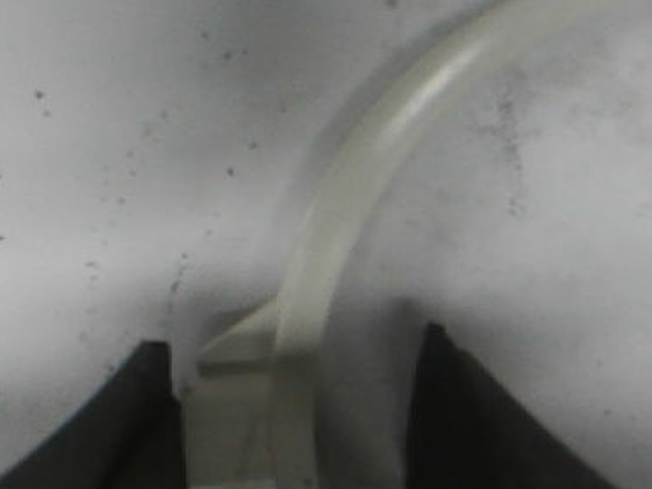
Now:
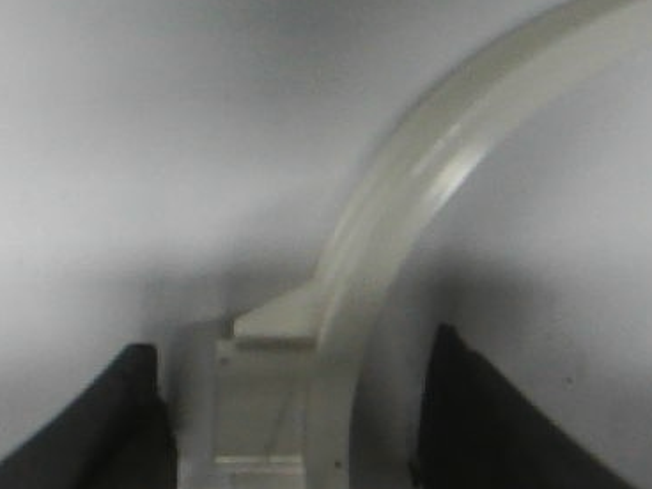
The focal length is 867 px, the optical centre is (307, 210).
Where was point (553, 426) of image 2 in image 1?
on the gripper
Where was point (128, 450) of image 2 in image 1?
on the gripper
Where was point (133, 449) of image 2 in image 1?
on the gripper
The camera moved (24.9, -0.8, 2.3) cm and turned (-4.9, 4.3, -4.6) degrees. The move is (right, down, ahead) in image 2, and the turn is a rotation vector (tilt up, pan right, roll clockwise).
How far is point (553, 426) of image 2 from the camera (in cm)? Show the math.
In image 1: it moves with the camera, so can't triangulate
Estimated depth ≈ 9.9 cm
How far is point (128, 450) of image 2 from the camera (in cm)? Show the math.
In image 1: it moves with the camera, so can't triangulate
Estimated depth ≈ 9.8 cm
